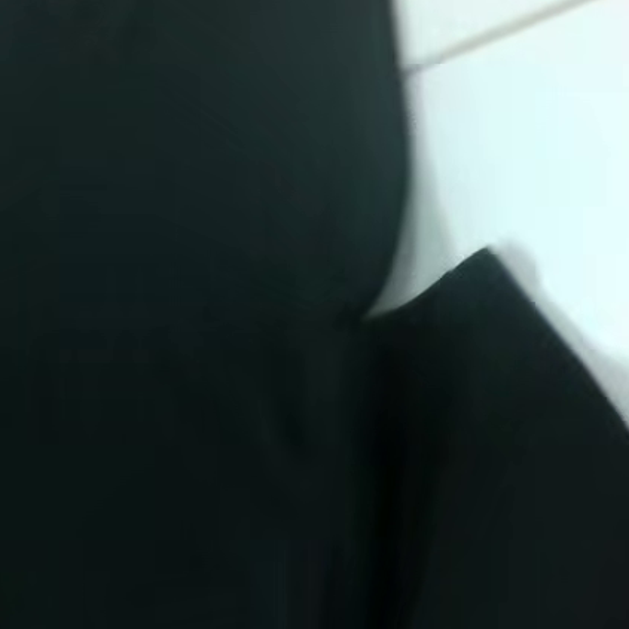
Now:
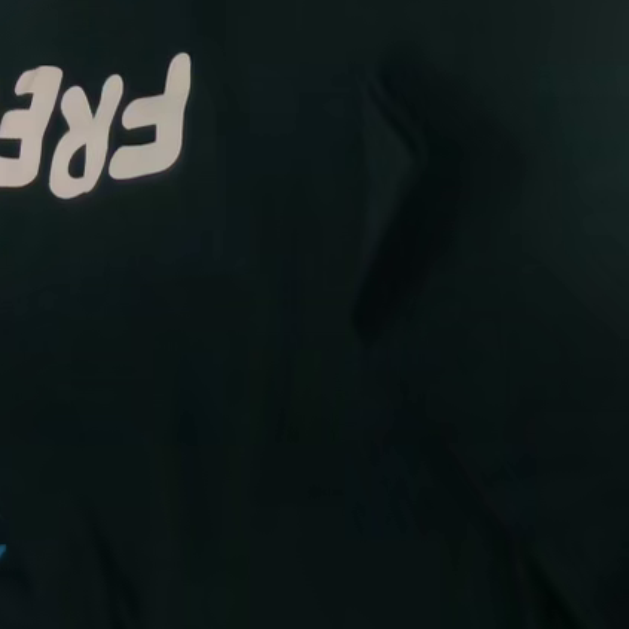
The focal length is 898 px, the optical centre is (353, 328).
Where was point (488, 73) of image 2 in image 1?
[258, 588]
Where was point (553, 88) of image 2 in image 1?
[325, 602]
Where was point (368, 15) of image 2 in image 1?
[130, 527]
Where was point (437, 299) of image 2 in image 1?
out of view
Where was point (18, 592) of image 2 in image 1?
out of view
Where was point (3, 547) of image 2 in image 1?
out of view
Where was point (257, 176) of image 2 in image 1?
out of view
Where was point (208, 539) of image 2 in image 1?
out of view
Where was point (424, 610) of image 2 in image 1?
out of view
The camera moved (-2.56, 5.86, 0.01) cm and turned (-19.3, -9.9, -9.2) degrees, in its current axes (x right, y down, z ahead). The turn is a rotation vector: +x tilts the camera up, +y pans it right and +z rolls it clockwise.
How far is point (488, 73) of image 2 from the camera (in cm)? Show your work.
In image 1: (258, 588)
Lens distortion: small
With the camera's turn undone = (258, 588) rotated by (19.3, 9.9, 9.2) degrees = (400, 273)
Parallax in y = 273 - 73 = 200 px
Pixels from centre = 273 - 328 = -55 px
Depth = (focal length * move down - pixels from centre * move ahead) / parallax = (898 * 5.86 - (-55) * 0.01) / 200 = (5262.28 - (-0.55)) / 200 = 5262.83 / 200 = 26.3 cm
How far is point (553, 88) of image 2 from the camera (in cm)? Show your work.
In image 1: (325, 602)
Lens distortion: small
With the camera's turn undone = (325, 602) rotated by (19.3, 9.9, 9.2) degrees = (462, 297)
Parallax in y = 297 - 88 = 209 px
Pixels from centre = 297 - 328 = -31 px
Depth = (focal length * move down - pixels from centre * move ahead) / parallax = (898 * 5.86 - (-31) * 0.01) / 209 = (5262.28 - (-0.31)) / 209 = 5262.59 / 209 = 25.2 cm
